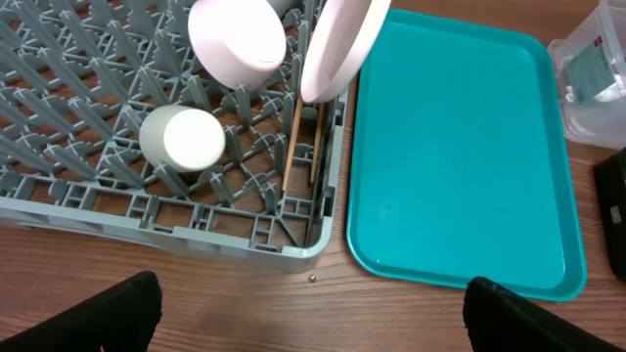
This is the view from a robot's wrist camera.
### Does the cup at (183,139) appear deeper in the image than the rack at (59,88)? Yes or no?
no

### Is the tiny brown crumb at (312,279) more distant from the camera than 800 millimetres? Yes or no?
no

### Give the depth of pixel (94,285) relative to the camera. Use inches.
13.4 inches

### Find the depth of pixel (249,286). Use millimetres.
356 millimetres

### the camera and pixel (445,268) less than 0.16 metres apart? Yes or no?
no

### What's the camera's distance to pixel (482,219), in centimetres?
41.2 centimetres

